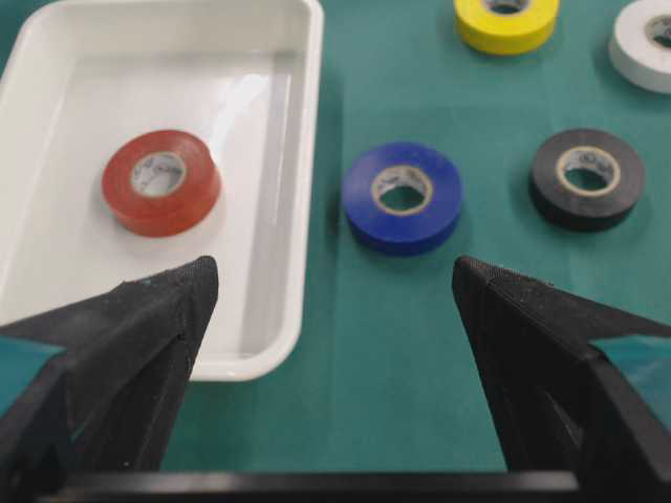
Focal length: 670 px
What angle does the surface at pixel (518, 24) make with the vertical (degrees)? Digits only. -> 89
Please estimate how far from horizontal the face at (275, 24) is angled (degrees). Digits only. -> 74
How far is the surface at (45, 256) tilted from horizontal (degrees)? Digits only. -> 1
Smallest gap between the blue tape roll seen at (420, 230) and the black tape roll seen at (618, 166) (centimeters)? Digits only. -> 4.2
